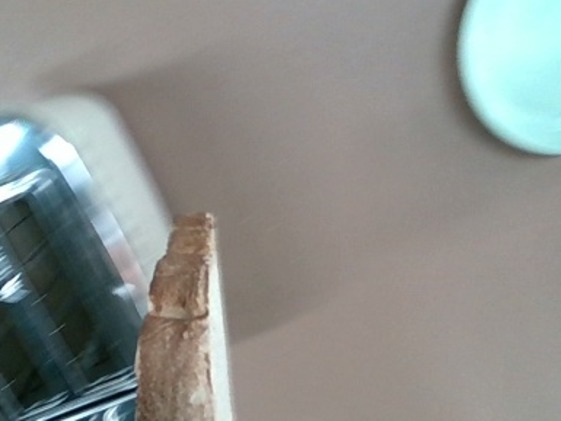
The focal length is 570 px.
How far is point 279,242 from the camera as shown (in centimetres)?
54.8

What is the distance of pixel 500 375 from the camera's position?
610 mm

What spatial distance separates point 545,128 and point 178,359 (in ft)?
1.610

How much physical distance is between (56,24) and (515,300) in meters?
0.509

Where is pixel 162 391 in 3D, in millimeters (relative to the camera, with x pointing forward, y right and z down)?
(127, -27, 42)

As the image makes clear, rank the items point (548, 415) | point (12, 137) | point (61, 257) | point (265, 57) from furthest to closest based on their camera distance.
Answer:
1. point (548, 415)
2. point (265, 57)
3. point (61, 257)
4. point (12, 137)

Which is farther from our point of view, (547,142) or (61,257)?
(547,142)

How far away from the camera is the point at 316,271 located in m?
0.559

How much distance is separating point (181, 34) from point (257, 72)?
0.073 meters

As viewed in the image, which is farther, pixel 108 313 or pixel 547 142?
pixel 547 142

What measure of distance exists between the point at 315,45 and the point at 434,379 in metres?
0.361

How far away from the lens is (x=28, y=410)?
36.5 cm

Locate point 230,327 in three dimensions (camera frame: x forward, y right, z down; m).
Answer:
(0.566, -0.051, 0.119)

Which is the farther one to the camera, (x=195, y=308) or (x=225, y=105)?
(x=225, y=105)

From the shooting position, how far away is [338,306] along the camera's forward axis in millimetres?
572

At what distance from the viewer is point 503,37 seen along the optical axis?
51.2 cm

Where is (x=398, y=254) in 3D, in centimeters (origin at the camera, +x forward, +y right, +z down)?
(56.3, 11.4, 4.3)

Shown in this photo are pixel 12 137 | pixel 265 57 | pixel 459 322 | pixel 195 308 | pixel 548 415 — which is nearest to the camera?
pixel 195 308

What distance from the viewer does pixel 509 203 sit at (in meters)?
0.561

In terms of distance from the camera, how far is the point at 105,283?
35.1 cm

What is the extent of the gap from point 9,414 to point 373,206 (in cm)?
36.0

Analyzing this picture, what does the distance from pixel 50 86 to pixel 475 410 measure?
0.543 m

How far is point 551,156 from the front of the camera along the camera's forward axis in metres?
0.552
